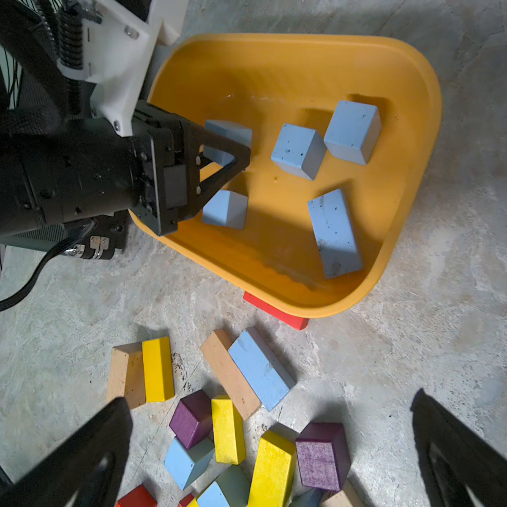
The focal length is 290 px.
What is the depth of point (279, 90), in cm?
26.1
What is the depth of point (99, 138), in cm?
16.8
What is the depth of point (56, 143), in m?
0.154
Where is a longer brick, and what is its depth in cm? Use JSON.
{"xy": [335, 233], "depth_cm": 21.8}
